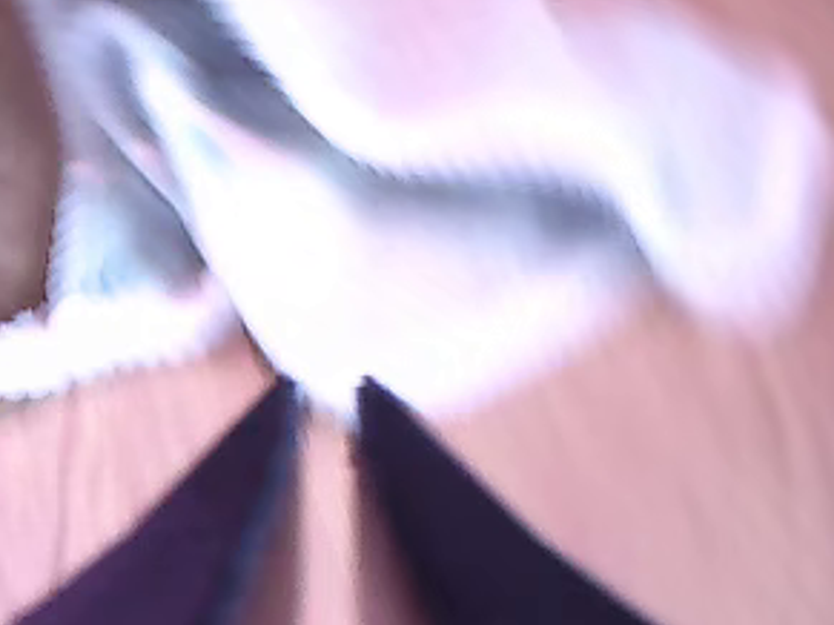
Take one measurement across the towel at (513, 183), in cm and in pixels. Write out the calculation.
Actual span ≈ 22.4 cm
Edge pixels: (54, 98), (821, 241)
Span in pixels = √((821 - 54)² + (241 - 98)²) = 780 px
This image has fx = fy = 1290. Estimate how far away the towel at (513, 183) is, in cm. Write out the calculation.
Depth = focal length · actual span / span in pixels = 1290 · 22.4 / 780 = 37.0 cm
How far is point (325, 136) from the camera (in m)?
0.367
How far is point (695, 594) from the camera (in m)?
0.296
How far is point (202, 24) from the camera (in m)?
0.382
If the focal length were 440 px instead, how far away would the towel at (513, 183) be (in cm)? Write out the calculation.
Depth = focal length · actual span / span in pixels = 440 · 22.4 / 780 = 12.6 cm
